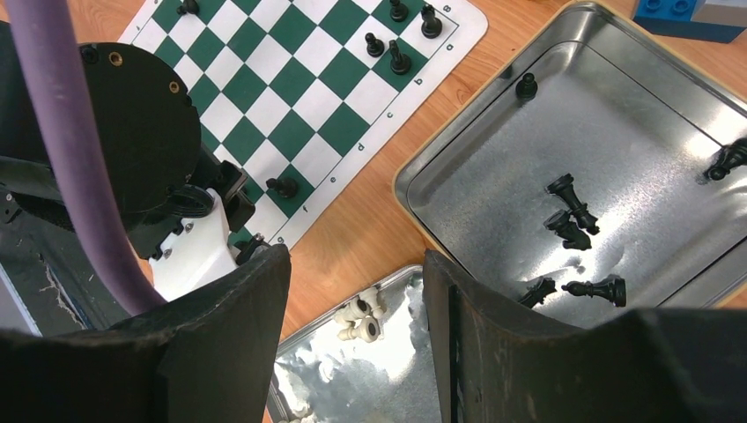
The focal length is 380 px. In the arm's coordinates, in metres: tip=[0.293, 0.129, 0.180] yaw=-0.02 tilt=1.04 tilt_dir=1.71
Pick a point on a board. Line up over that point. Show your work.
Board: at (304, 103)
Spot straight below the gripper: (417, 259)
Error right in the image: about -0.103 m
Error up in the image: about 0.145 m
Image right, in the arm's axes = (cos(yaw), sin(yaw)) = (cos(-0.02), sin(-0.02)) = (1.000, -0.020)
Image up, in the arm's axes = (-sin(yaw), cos(yaw)) = (0.020, 1.000)
Move = error right * image right + error up * image up = -0.103 * (1.000, -0.020) + 0.145 * (0.020, 1.000) = (-0.100, 0.147) m
Target = tip + move = (0.293, 0.129) + (-0.100, 0.147) = (0.193, 0.276) m
Distance to move = sqrt((-0.100)^2 + 0.147^2) = 0.178 m
Lined up to begin with (within 0.02 m)? 0.178 >= 0.02, so no
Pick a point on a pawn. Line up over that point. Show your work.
Pawn: at (366, 295)
Spot straight below the gripper: (417, 259)
Error right in the image: about -0.040 m
Error up in the image: about -0.029 m
Image right, in the arm's axes = (cos(yaw), sin(yaw)) = (cos(-0.02), sin(-0.02)) = (1.000, -0.020)
Image up, in the arm's axes = (-sin(yaw), cos(yaw)) = (0.020, 1.000)
Move = error right * image right + error up * image up = -0.040 * (1.000, -0.020) + (-0.029) * (0.020, 1.000) = (-0.041, -0.028) m
Target = tip + move = (0.293, 0.129) + (-0.041, -0.028) = (0.252, 0.101) m
Distance to move = sqrt((-0.041)^2 + (-0.028)^2) = 0.050 m
Lined up to begin with (within 0.02 m)? 0.050 >= 0.02, so no
